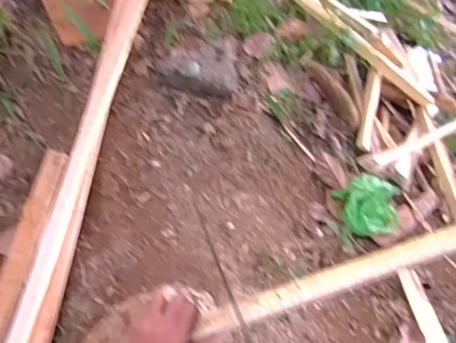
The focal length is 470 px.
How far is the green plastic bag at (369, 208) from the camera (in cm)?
110.7
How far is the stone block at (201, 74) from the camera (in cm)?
102.2
